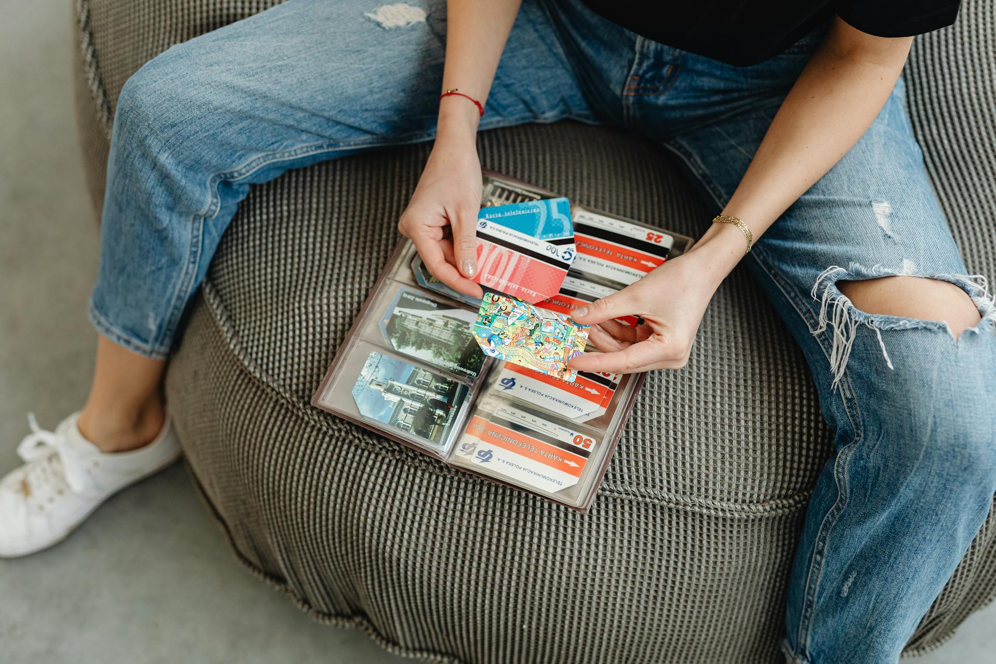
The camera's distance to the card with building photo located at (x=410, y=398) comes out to 611mm.
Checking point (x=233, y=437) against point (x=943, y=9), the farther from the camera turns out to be point (x=233, y=437).
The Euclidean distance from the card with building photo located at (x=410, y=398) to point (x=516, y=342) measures 94mm.
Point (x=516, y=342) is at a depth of 567mm.
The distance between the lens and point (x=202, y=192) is 630mm.
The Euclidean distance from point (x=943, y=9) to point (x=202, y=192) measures 501mm.
